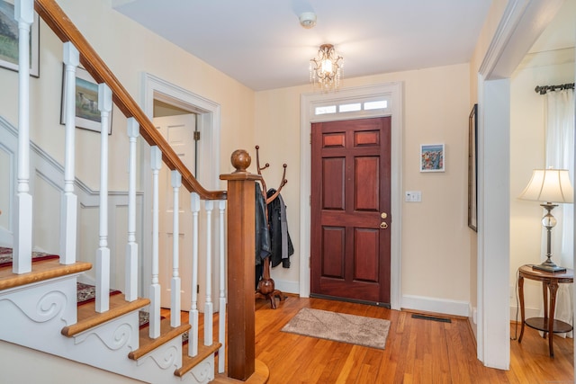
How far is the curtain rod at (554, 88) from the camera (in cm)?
267.0
